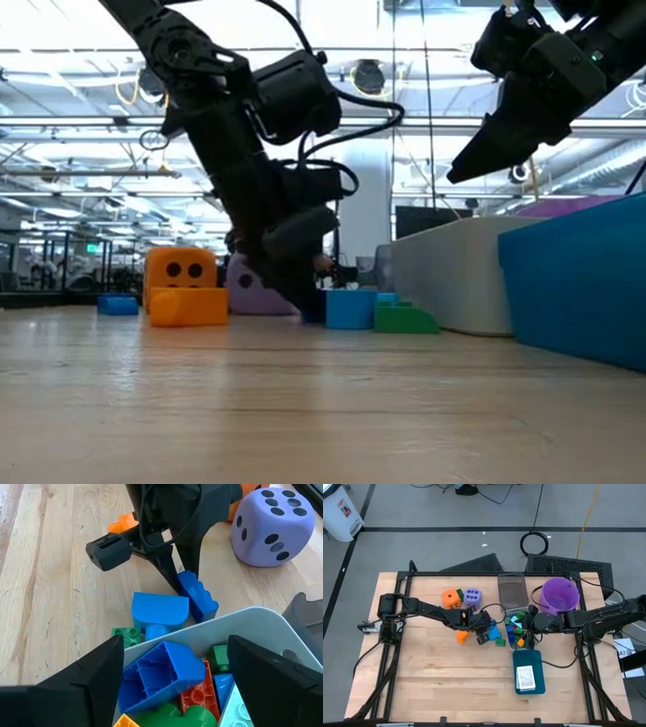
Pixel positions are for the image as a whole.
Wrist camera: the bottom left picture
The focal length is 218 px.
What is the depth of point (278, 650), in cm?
19.3
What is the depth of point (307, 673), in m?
0.066
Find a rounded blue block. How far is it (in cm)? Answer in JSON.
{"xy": [158, 608], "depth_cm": 24.2}
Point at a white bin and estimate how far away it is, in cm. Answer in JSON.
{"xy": [256, 625], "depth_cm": 19.8}
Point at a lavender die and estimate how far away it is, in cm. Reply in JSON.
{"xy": [274, 524], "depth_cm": 25.7}
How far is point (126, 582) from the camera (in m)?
0.292
